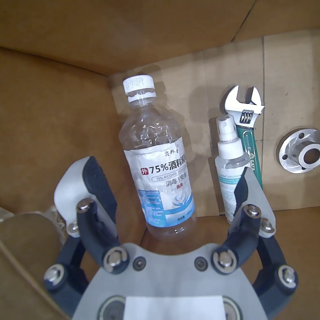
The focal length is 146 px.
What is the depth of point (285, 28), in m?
0.125
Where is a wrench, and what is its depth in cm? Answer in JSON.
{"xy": [244, 108], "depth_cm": 16.3}
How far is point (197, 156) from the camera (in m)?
0.199
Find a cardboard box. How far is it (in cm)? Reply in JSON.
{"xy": [43, 106], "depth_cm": 10.4}
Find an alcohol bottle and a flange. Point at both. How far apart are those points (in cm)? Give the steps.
Alcohol bottle: at (153, 142), depth ≈ 13.6 cm
Flange: at (301, 150), depth ≈ 16.2 cm
Offset in the image plane ≈ 16.9 cm
Depth offset = 16.2 - 13.6 = 2.6 cm
Distance = √(offset in the image plane² + depth offset²) = √(16.9² + 2.6²) = 17.1 cm
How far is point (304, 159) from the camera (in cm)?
17.0
